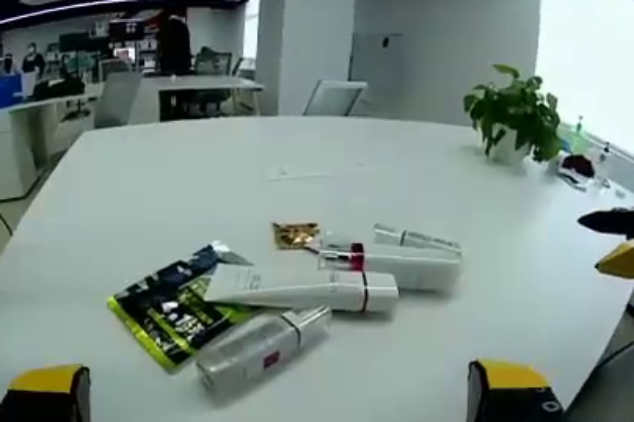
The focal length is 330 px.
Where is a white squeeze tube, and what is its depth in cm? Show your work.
Pixel: (236, 284)
Endpoints: (210, 283), (398, 294)
Size in pixels = √((398 − 210)² + (294 − 283)²) = 188 px
Real size ≈ 18.9 cm
Distance = focal length × real size / size in pixels = 330 × 18.9 / 188 = 33.2 cm
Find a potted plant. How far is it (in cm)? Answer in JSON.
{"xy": [515, 116], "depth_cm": 79.9}
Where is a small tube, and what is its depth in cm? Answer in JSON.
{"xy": [229, 366], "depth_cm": 23.2}
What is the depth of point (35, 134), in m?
2.28
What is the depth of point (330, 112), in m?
1.48
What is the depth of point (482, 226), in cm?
50.5
